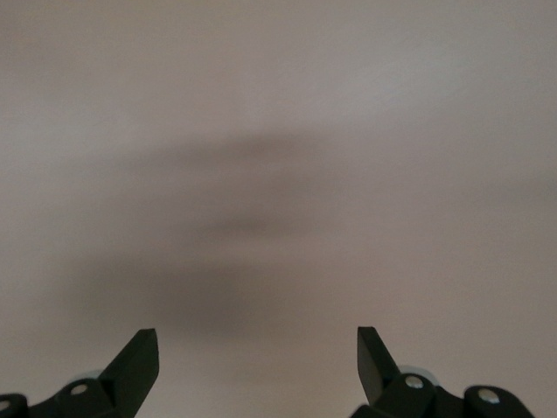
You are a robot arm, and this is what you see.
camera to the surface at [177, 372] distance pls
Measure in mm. The surface at [177, 372] sits 553 mm from the camera.
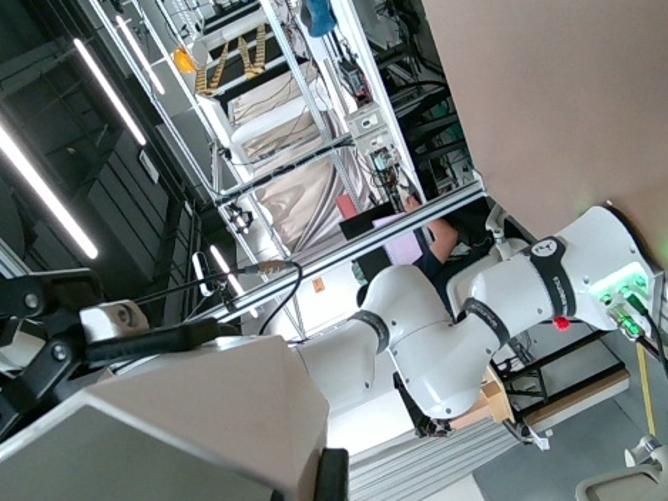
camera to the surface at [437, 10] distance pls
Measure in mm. The surface at [437, 10] sits 1242 mm from the camera.
